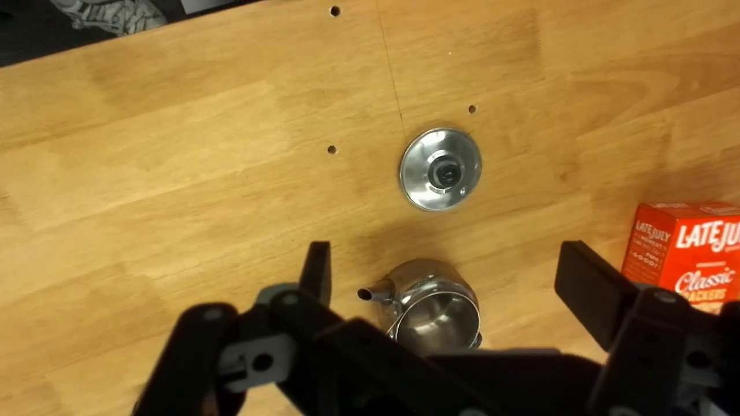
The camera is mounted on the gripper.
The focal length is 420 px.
**Question:** I'm curious how wide the silver lid is. Use centimeters.
**Answer:** Close to 9.5 cm.

**Question:** Depth reading at the silver lid, in centimeters?
**Answer:** 46.3 cm or so.

